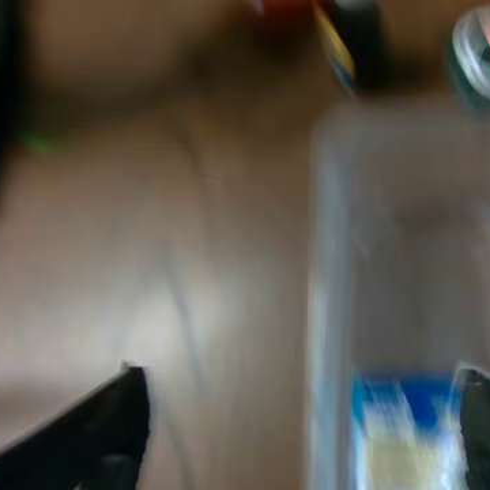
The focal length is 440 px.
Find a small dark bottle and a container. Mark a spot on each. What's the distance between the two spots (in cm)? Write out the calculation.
Small dark bottle: at (366, 49), depth: about 29.5 cm
Container: at (472, 272), depth: about 28.5 cm
Offset across the image: about 16.3 cm
Depth offset = 29.5 - 28.5 = 1.0 cm
Distance = sqrt(offset across the image^2 + depth offset^2) = sqrt(16.3^2 + 1.0^2) = 16.3 cm
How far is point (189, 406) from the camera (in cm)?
29.2
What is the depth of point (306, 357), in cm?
28.8
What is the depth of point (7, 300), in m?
0.339
